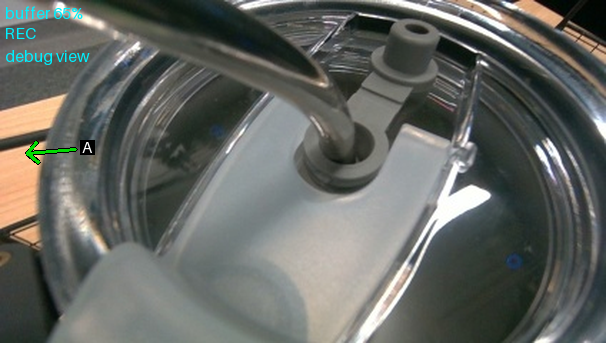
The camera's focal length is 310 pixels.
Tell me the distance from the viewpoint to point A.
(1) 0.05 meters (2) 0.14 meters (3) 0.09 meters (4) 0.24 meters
4

